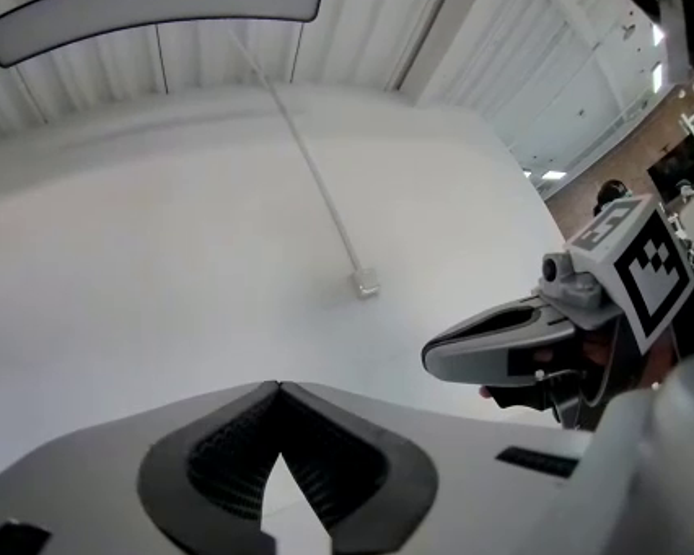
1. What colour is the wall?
The wall is white.
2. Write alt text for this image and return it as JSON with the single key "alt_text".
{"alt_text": "Wide-angle view past a gripper's jaws toward a white wall with a conduit and small box, with another gripper bearing a patterned marker cube at the right."}
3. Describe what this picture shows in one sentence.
A gripper with black-lined jaws is in the foreground, facing a plain white wall with a small box and conduit on it, while a second gripper carrying a black-and-white marker cube is held up on the right.
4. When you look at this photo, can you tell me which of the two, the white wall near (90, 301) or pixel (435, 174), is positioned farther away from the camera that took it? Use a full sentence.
Between the white wall near (90, 301) and pixel (435, 174), the one lying at greater depth is pixel (435, 174).
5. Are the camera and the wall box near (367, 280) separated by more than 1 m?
No
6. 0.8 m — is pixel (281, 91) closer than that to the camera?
No
